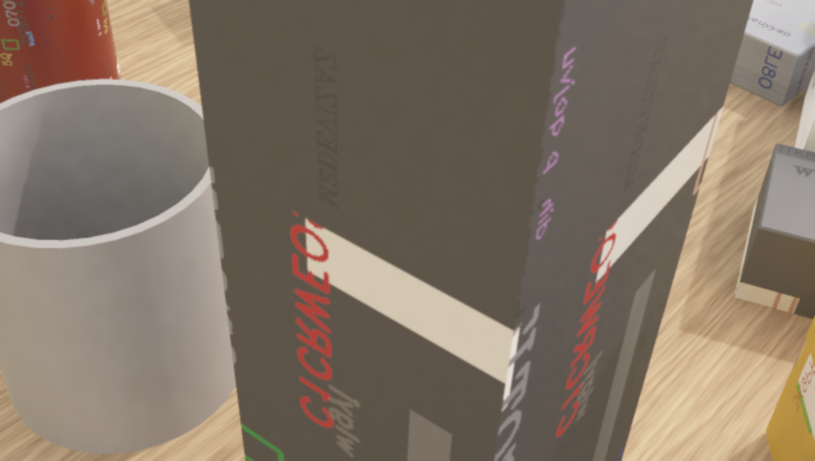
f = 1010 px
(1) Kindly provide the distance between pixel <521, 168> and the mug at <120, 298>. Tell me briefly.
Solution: The 3D distance between pixel <521, 168> and the mug at <120, 298> comes to 6.9 inches.
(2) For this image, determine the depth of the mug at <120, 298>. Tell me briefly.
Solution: The mug at <120, 298> is at a depth of 11.1 inches.
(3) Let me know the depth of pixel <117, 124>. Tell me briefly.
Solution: The camera is separated from pixel <117, 124> by 13.1 inches.
